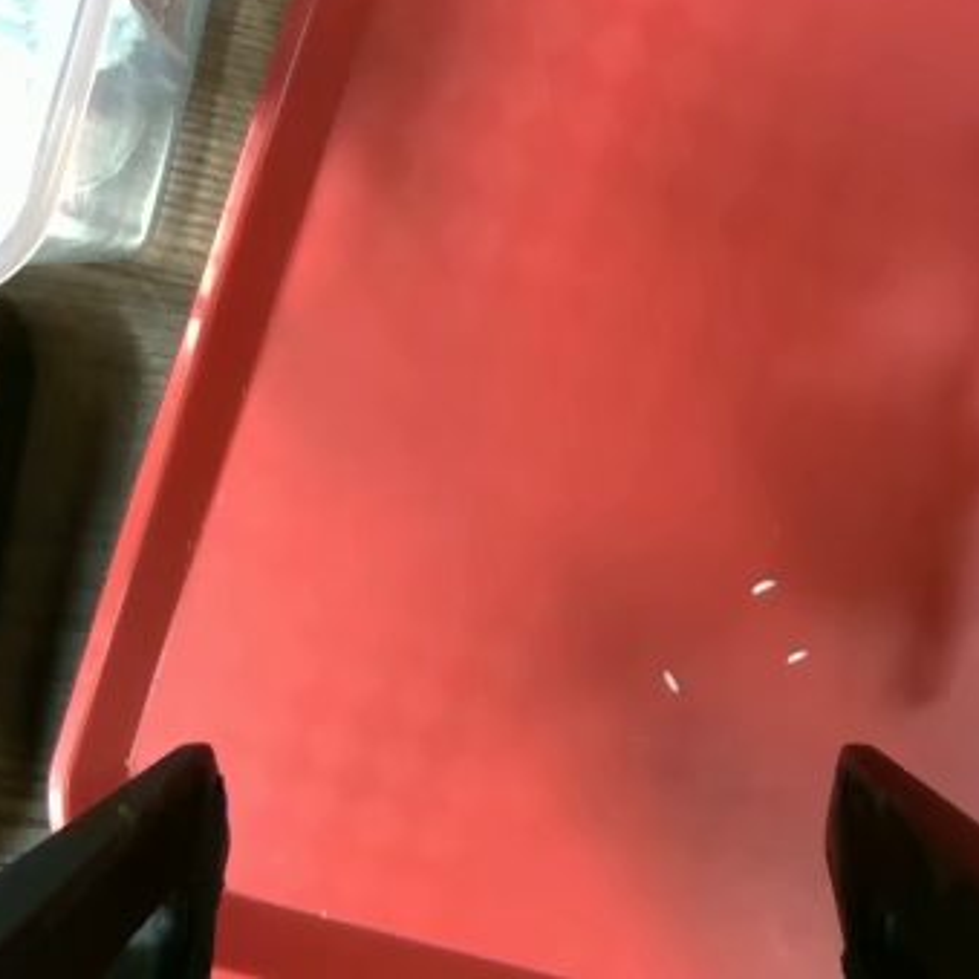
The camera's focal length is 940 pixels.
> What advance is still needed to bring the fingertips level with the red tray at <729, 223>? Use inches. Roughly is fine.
6 in.
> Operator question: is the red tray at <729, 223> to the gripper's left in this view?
No.
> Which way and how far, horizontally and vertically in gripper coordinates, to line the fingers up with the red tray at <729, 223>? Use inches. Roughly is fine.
Right 2 in / up 1 in.
